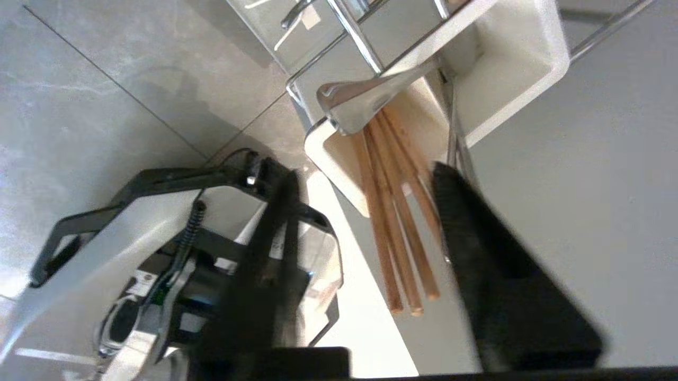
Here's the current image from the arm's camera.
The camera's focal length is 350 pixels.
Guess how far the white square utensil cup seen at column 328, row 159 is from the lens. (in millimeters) 208 mm from the camera.
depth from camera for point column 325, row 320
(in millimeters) 829 mm, roughly.
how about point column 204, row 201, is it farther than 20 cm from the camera yes
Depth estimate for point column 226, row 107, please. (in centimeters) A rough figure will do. Roughly 75 cm.
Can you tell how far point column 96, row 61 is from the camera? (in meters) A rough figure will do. Roughly 0.66 m from the viewpoint.
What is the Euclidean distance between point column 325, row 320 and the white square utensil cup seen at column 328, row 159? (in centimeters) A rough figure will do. roughly 70 cm
